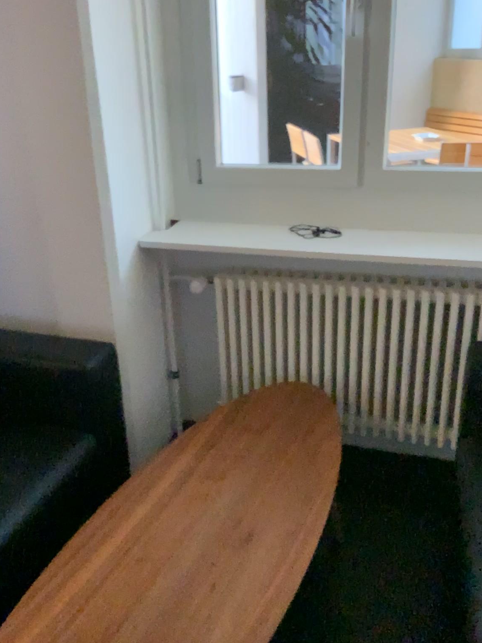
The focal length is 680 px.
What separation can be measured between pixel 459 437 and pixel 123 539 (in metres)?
1.17

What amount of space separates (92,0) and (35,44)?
228 mm

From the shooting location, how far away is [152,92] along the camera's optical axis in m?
2.37

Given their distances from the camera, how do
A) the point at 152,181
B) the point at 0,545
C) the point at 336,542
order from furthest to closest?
the point at 152,181 → the point at 336,542 → the point at 0,545

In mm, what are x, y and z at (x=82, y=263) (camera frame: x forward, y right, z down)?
(2286, -534, -195)

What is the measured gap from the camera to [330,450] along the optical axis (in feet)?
6.67

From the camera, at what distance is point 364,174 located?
242 centimetres

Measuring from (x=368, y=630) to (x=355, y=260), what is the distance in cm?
113

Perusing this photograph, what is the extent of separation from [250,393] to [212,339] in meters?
0.32

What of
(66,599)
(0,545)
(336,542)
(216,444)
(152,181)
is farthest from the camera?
(152,181)

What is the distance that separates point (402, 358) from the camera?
8.04 feet

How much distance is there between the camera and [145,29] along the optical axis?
7.47ft

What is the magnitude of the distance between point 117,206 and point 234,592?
50.7 inches

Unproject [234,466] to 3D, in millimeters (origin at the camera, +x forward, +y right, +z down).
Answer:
(1975, -18, 423)

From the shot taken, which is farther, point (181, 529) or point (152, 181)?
point (152, 181)

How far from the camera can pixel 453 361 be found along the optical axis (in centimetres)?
241

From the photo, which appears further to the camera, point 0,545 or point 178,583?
point 0,545

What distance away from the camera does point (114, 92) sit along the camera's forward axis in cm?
214

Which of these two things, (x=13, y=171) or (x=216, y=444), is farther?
(x=13, y=171)

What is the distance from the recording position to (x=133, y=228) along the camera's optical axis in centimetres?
235

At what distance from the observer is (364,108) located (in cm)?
231

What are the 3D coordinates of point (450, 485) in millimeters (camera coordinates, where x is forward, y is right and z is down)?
(2489, 764, 598)

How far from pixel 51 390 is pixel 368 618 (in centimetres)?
115
